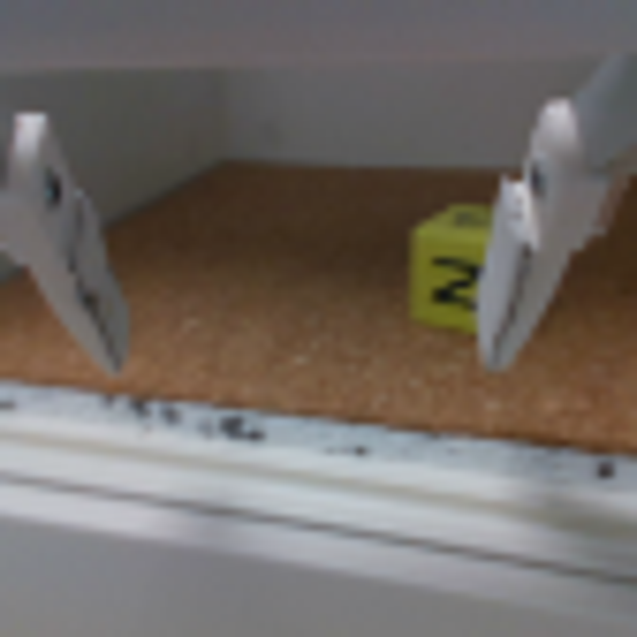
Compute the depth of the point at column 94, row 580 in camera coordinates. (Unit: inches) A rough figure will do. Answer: The distance between the lens and the point at column 94, row 580 is 8 inches.
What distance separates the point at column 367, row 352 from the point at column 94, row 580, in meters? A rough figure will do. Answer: A straight line from the point at column 367, row 352 to the point at column 94, row 580 would be 0.11 meters long.
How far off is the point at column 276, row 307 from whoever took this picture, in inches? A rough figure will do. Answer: Seen from the camera, the point at column 276, row 307 lies at a depth of 12 inches.
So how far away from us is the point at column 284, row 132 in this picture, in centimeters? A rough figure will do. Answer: The point at column 284, row 132 lies at roughly 54 centimeters from the camera.
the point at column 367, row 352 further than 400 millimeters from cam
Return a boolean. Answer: False
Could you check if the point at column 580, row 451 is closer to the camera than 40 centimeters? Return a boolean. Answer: True
